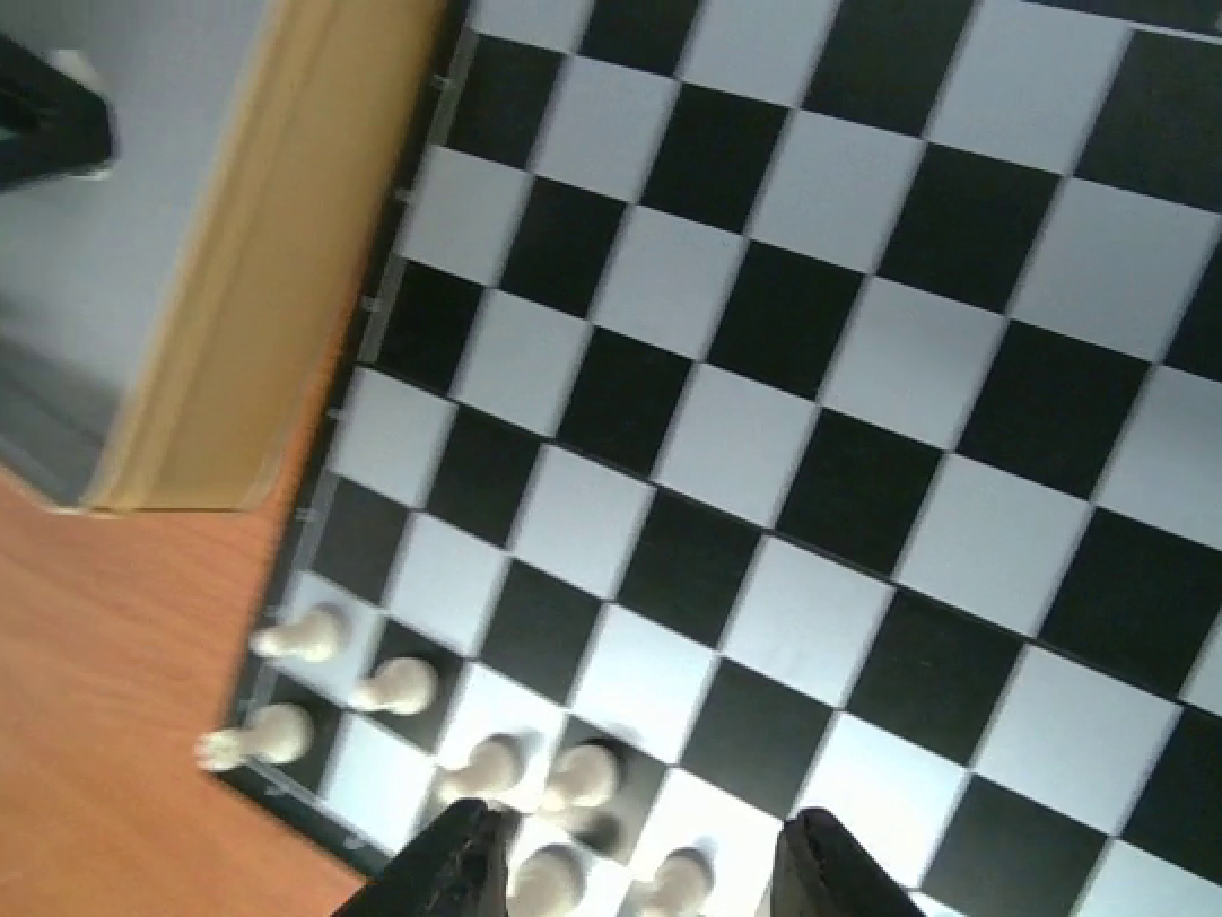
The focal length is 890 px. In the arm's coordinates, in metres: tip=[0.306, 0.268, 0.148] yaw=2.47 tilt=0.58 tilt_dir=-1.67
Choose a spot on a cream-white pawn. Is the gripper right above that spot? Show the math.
Cream-white pawn: pixel (312, 638)
Where the gripper would land: (823, 670)
Offset right in the picture ≈ -0.143 m
Offset up in the picture ≈ 0.004 m
Picture right, in the arm's axes = (cos(yaw), sin(yaw)) = (cos(2.47), sin(2.47)) = (-0.783, 0.622)
Picture up, in the arm's axes = (-sin(yaw), cos(yaw)) = (-0.622, -0.783)
Move = offset right × picture right + offset up × picture up = -0.143 × (-0.783, 0.622) + 0.004 × (-0.622, -0.783) = (0.109, -0.092) m
Goal = tip + move = (0.306, 0.268) + (0.109, -0.092) = (0.415, 0.176) m
Length of the move = √(0.109² + (-0.092)²) = 0.143 m
Lined up (within 0.02 m)? 0.143 ≥ 0.02, so no
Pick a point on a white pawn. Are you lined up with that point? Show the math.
White pawn: pixel (278, 732)
Where the gripper would land: (823, 670)
Offset right in the picture ≈ -0.156 m
Offset up in the picture ≈ -0.024 m
Picture right, in the arm's axes = (cos(yaw), sin(yaw)) = (cos(2.47), sin(2.47)) = (-0.783, 0.622)
Picture up, in the arm's axes = (-sin(yaw), cos(yaw)) = (-0.622, -0.783)
Move = offset right × picture right + offset up × picture up = -0.156 × (-0.783, 0.622) + (-0.024) × (-0.622, -0.783) = (0.137, -0.078) m
Goal = tip + move = (0.306, 0.268) + (0.137, -0.078) = (0.443, 0.190) m
Length of the move = √(0.137² + (-0.078)²) = 0.158 m
Lined up (within 0.02 m)? 0.158 ≥ 0.02, so no
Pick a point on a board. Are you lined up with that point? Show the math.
Board: pixel (841, 423)
Where the gripper would land: (823, 670)
Offset right in the picture ≈ 0.005 m
Offset up in the picture ≈ 0.058 m
Picture right, in the arm's axes = (cos(yaw), sin(yaw)) = (cos(2.47), sin(2.47)) = (-0.783, 0.622)
Picture up, in the arm's axes = (-sin(yaw), cos(yaw)) = (-0.622, -0.783)
Move = offset right × picture right + offset up × picture up = 0.005 × (-0.783, 0.622) + 0.058 × (-0.622, -0.783) = (-0.040, -0.042) m
Goal = tip + move = (0.306, 0.268) + (-0.040, -0.042) = (0.266, 0.226) m
Length of the move = √((-0.040)² + (-0.042)²) = 0.058 m
Lined up (within 0.02 m)? 0.058 ≥ 0.02, so no
